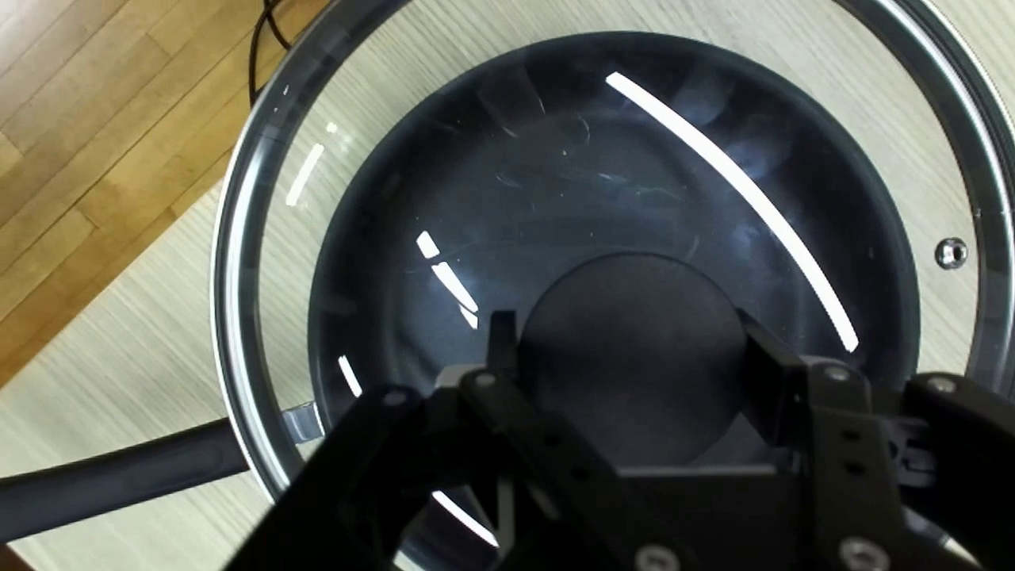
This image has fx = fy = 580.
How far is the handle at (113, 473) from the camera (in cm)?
23.6
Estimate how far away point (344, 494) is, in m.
0.090
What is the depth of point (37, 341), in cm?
111.2
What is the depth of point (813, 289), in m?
0.206
